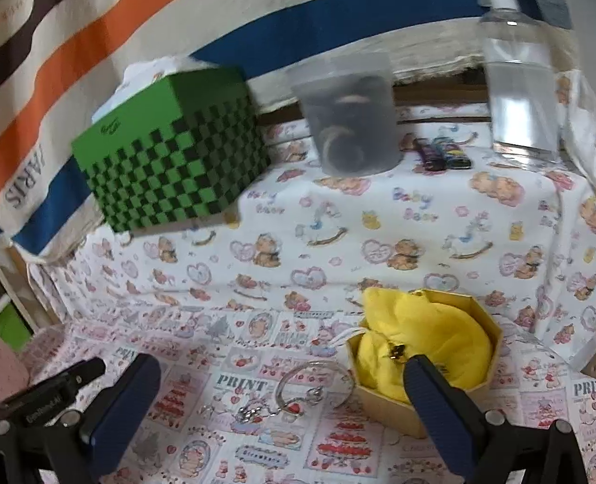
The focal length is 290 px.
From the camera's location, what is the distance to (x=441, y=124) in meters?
0.27

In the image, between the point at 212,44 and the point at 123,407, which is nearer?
the point at 123,407

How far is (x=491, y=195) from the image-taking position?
0.19 meters

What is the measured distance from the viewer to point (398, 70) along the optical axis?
0.24 metres

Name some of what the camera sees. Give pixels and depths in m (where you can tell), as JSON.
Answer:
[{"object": "hexagonal card box", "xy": [384, 404], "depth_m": 0.164}, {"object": "thin silver bangle", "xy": [314, 379]}]

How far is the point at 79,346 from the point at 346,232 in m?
0.46

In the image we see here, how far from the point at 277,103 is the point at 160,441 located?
374 millimetres

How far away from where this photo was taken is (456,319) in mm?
211

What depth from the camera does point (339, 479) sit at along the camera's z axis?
148 mm

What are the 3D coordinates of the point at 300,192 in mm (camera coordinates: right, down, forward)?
(2, -43, 249)

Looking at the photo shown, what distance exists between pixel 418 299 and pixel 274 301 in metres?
0.16

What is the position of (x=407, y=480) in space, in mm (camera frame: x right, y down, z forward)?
(77, 156, 134)

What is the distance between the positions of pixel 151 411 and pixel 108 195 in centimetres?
24.0

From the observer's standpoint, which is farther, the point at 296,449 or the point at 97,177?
the point at 97,177

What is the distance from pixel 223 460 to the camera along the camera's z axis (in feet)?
0.57

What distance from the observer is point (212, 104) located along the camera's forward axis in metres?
0.24

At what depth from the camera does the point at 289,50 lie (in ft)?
0.87

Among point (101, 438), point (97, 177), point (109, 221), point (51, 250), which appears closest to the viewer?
point (101, 438)
